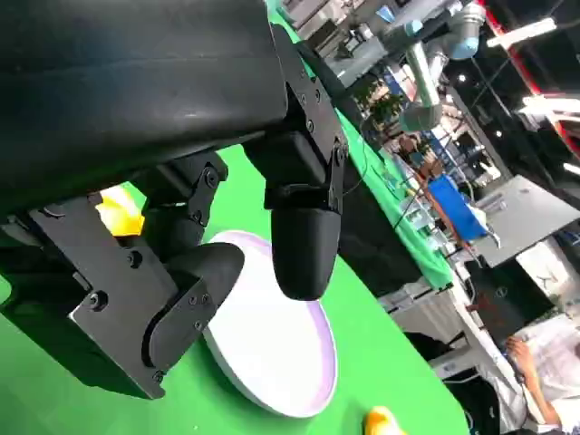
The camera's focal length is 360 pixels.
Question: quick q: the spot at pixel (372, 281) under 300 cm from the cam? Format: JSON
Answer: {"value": true}

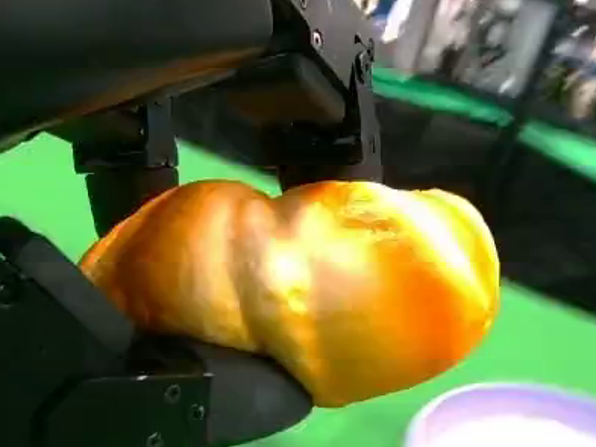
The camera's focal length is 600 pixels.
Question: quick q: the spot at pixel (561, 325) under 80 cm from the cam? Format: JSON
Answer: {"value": true}

